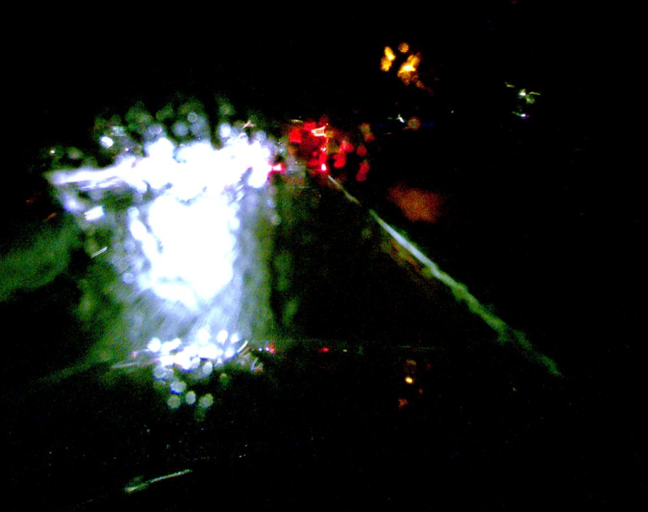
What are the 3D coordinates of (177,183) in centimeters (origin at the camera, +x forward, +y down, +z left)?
(1734, -241, 507)

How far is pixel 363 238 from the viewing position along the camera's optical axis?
8606mm

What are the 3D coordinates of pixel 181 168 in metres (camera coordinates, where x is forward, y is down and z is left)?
(17.32, -2.92, 4.92)

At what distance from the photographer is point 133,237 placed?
29.3ft

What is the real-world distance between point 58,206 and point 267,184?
8.97 metres

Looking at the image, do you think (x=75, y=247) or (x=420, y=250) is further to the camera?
(x=420, y=250)

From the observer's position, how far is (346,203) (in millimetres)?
13704

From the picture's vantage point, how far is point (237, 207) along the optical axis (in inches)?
509

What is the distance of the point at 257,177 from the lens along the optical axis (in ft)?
44.7

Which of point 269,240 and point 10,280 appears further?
point 269,240

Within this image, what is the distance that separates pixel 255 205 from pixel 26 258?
30.1 ft

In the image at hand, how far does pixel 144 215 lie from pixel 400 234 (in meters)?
6.05

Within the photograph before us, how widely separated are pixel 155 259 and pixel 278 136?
287 inches

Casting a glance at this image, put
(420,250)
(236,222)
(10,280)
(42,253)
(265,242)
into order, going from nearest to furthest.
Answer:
1. (10,280)
2. (42,253)
3. (420,250)
4. (265,242)
5. (236,222)

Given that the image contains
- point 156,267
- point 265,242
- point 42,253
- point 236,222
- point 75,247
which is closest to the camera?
point 42,253

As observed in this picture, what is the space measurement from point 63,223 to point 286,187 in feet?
29.8

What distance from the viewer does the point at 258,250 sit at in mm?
7711

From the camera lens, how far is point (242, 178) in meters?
13.6

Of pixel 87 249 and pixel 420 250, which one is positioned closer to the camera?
pixel 87 249

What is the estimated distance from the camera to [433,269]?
6735 millimetres

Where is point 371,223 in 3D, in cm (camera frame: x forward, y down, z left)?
(1015, -64, -90)

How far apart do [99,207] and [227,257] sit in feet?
7.18

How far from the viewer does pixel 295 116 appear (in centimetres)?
1337
